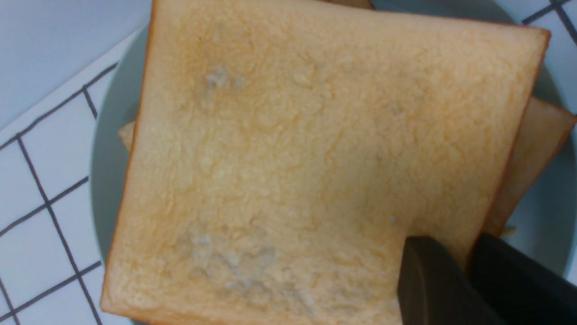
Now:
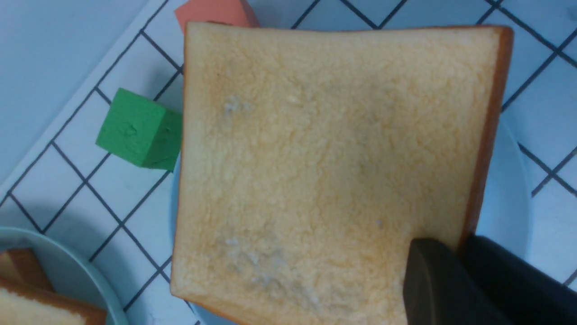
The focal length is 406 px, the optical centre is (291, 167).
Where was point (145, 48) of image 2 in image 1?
out of view
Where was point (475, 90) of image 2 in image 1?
moved
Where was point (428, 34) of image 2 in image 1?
moved
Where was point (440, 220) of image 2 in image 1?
moved
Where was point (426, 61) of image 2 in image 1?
moved
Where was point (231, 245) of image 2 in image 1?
moved
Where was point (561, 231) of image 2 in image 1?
out of view
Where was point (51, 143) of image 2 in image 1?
out of view
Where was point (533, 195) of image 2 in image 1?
out of view
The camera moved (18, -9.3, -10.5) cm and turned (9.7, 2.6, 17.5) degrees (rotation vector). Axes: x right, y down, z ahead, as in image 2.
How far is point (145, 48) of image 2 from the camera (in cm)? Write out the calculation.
Same point in image 1: out of view, so can't triangulate
Depth ≈ 28.1 cm
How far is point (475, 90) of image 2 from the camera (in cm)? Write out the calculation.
Same point in image 1: it moved, so can't triangulate
Depth ≈ 11.2 cm
